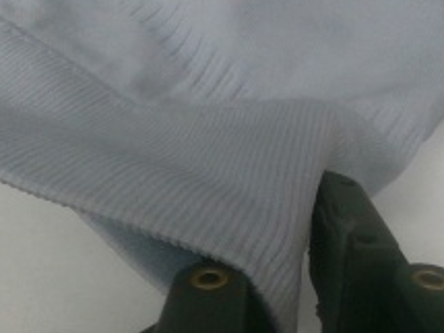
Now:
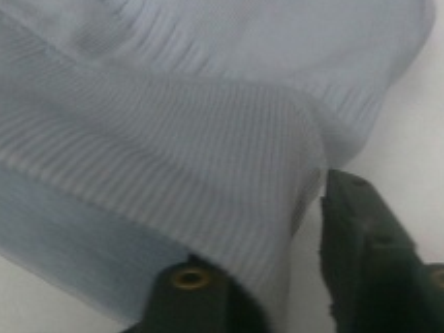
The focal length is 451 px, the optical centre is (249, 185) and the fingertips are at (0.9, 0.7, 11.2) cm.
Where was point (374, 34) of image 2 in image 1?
[419, 80]
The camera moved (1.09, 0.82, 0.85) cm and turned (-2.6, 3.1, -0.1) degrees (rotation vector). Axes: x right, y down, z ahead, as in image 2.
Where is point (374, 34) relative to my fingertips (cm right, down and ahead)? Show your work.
In image 1: (419, 80)
Lens distortion: small
Corrected for the turn = (419, 80) rotated by (2.6, -3.1, 0.1) degrees = (394, 61)
Parallax in y = 61 - 34 = 27 px
Pixels from centre = 61 - 185 = -124 px
Depth = (focal length · move down - pixels from centre · move ahead) / parallax = (451 · 0.82 - (-124) · 0.85) / 27 = (369.82 - (-105.4)) / 27 = 475.22 / 27 = 17.6 cm
Right of the camera = (x - centre x) · depth / focal length = (374 - 249) · 17.6 / 451 = 4.9 cm
Down from the camera = (y - centre y) · depth / focal length = (34 - 185) · 17.6 / 451 = -5.9 cm
From the fingertips = (right, down, depth) - fingertips = (4.9, -5.9, 17.6) - (0.9, 0.7, 11.2) = (4.0, -6.6, 6.4) cm
Between the fingers? no
